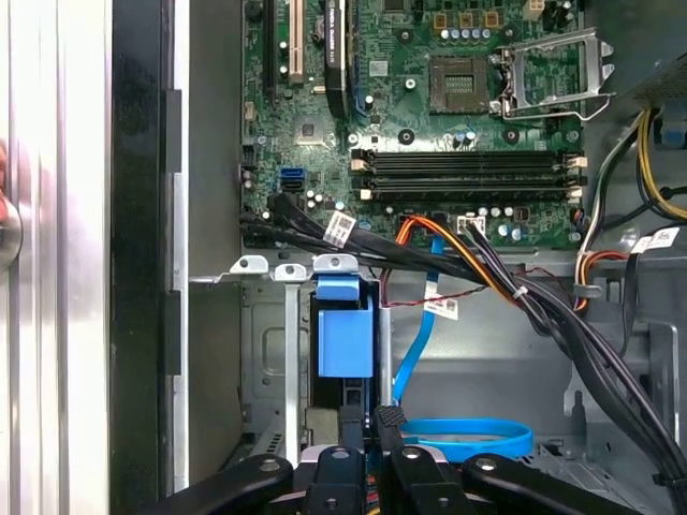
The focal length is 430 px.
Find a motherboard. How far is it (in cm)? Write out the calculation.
Position in the image: (378, 120)
Endpoints: (243, 124), (581, 124)
Size in the image = 581 − 243 = 338 px
Physical size ≈ 24.3 cm
Depth = focal length × physical size ÷ size in the image = 430 × 24.3 ÷ 338 = 30.9 cm
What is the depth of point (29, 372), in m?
0.34
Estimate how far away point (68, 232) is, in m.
0.34
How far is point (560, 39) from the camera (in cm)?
28.8
